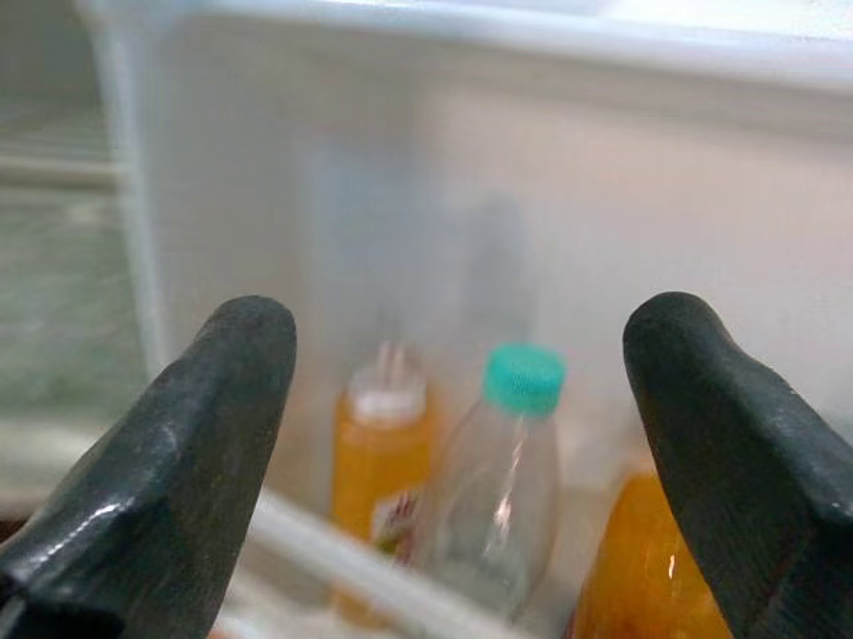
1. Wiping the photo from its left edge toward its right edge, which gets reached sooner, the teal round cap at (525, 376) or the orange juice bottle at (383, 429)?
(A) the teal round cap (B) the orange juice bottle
B
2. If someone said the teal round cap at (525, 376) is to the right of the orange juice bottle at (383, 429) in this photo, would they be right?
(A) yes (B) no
A
